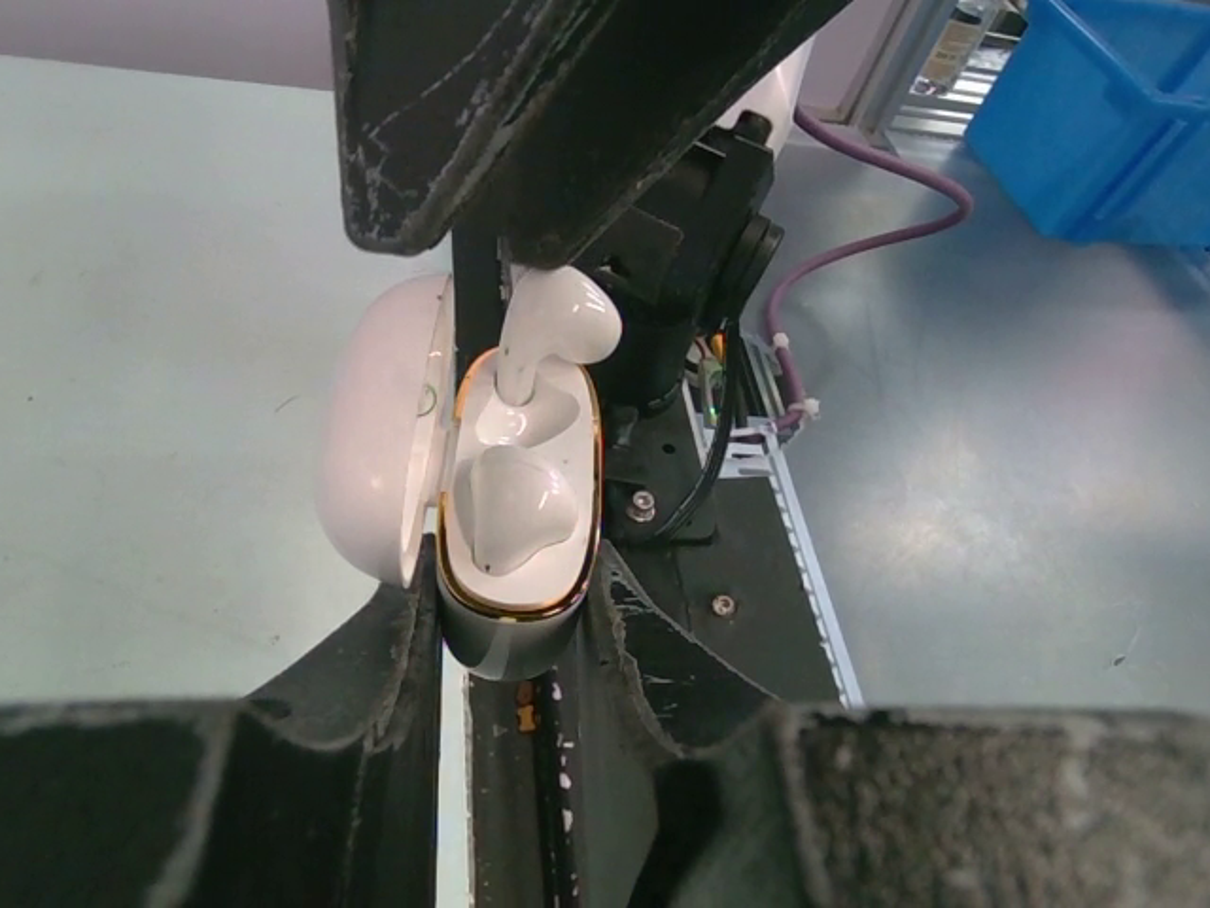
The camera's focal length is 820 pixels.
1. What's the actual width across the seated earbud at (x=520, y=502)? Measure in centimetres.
roughly 1.6 cm
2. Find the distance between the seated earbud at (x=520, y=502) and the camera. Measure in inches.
Depth: 4.3 in.
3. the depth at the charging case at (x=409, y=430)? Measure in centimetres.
Approximately 10.3 cm.
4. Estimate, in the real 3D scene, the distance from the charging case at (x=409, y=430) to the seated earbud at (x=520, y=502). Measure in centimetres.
Roughly 1.8 cm.
